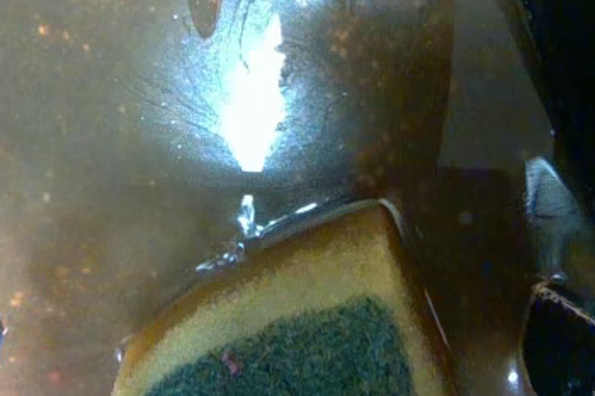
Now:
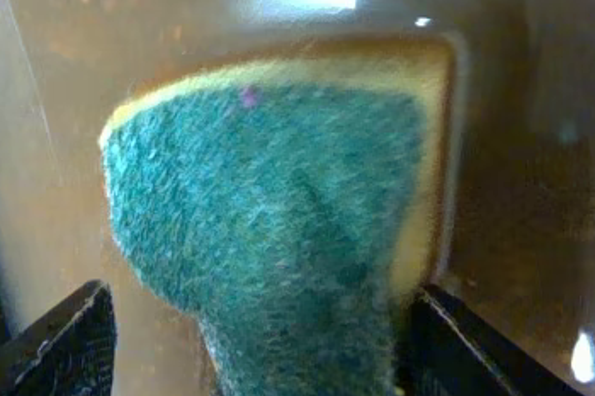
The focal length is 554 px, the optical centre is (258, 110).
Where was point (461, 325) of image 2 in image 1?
on the gripper
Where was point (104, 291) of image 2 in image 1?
on the gripper
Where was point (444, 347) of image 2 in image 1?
on the gripper
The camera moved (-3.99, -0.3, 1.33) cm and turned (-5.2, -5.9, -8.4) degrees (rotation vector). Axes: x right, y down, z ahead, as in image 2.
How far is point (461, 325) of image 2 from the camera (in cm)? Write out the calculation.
Match in image 1: it moves with the camera, so can't triangulate
Depth by eye: about 7.5 cm
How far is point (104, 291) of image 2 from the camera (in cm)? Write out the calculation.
Match in image 1: it moves with the camera, so can't triangulate
Depth by eye: about 9.2 cm
